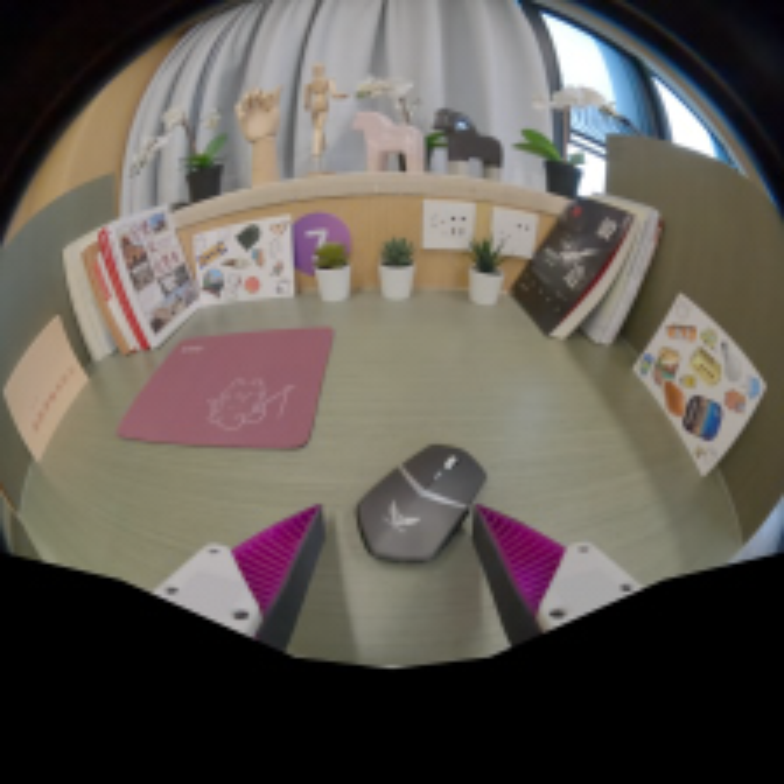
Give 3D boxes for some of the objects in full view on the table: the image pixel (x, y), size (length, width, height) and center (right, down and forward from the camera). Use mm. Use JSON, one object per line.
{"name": "black computer mouse", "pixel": [407, 516], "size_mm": [91, 58, 35], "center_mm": [19, 77, 194]}

